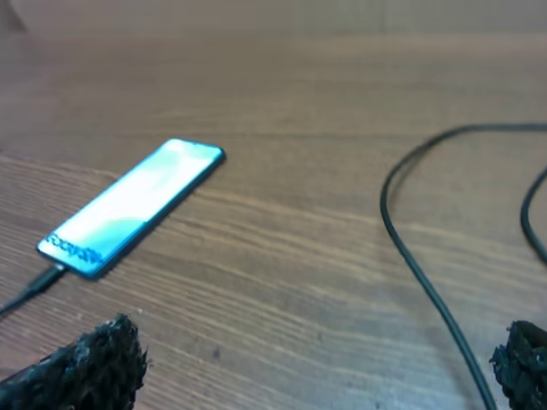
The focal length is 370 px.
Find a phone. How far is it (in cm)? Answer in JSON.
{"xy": [99, 234], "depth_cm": 28.8}
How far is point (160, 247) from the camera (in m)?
0.28
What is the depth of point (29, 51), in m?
0.72
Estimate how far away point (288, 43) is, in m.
0.56
